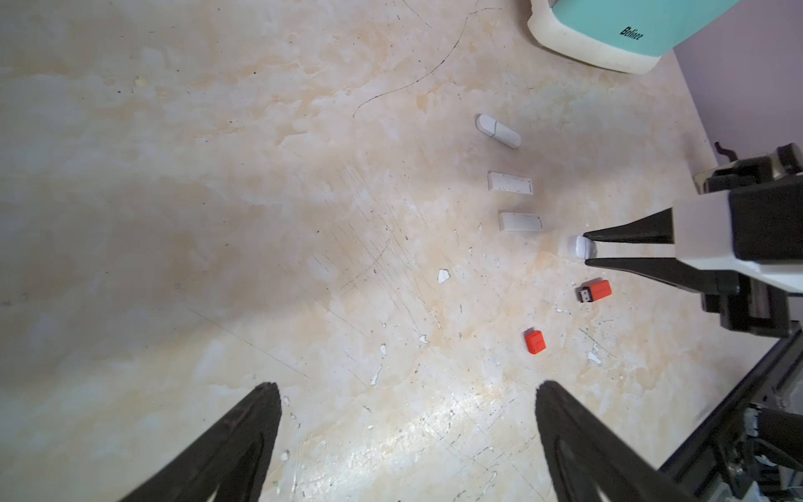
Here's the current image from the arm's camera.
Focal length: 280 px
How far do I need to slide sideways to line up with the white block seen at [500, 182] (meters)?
0.103 meters right.

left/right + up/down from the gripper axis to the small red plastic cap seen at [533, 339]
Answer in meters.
0.127 meters right and 0.117 meters down.

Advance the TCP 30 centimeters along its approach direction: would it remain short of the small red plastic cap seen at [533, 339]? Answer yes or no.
No.

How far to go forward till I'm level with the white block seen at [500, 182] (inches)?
9.2 inches.

